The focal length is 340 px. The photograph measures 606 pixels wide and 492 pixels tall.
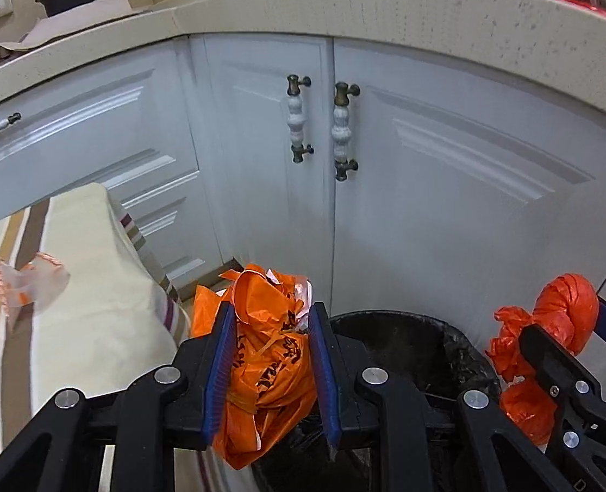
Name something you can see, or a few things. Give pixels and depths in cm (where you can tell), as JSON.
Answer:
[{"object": "clear orange-printed bag", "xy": [28, 282]}, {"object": "crumpled orange printed plastic bag", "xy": [264, 369], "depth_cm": 10.9}, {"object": "black-lined trash bin", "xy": [408, 347], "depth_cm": 39.6}, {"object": "striped cloth-covered table", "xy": [82, 314], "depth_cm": 18.6}]

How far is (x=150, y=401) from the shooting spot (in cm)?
6.3

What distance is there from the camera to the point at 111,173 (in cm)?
60.2

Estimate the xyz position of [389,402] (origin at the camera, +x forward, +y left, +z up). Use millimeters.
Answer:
(67, -20, -35)

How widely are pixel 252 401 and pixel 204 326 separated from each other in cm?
4.0

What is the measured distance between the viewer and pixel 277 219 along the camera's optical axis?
2.027 ft

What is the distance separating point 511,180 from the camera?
0.798 feet

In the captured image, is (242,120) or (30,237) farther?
(242,120)

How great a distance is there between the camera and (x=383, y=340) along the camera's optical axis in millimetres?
401

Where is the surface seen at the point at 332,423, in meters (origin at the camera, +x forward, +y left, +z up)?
(0.066, -0.007, -0.039)

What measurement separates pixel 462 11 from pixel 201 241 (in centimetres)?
80.7

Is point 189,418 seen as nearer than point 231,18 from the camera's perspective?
Yes

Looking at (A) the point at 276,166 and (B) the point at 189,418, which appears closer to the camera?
(B) the point at 189,418

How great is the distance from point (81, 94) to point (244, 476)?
0.641 metres

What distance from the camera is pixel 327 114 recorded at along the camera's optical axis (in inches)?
14.78

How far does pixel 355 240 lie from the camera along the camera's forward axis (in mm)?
462

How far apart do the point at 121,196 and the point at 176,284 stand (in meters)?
0.324

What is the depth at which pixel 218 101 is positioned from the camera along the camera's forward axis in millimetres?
580
